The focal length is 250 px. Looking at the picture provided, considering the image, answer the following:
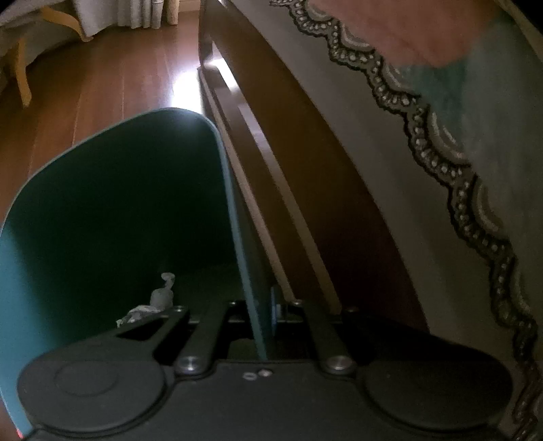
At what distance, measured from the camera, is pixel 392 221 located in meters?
0.189

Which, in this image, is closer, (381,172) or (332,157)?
(381,172)

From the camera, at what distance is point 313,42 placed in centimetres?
18.0

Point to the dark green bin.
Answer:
(102, 203)

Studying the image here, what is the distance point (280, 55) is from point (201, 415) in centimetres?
32.9

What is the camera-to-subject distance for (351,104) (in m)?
0.182

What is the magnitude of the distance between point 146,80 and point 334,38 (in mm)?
629

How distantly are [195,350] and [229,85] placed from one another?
2.035ft

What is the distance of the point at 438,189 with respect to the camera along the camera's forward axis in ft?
0.437

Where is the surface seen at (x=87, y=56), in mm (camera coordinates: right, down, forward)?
(-645, -650, 592)

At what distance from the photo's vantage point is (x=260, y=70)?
1.029ft

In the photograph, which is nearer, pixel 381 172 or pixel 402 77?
pixel 402 77

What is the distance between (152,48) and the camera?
2.102 feet

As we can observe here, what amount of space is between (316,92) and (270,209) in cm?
24.6

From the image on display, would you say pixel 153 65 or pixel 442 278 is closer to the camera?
pixel 442 278

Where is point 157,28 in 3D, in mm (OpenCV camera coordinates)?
(-417, -825, 707)

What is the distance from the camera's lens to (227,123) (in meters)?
0.504

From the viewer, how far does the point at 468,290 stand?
130mm
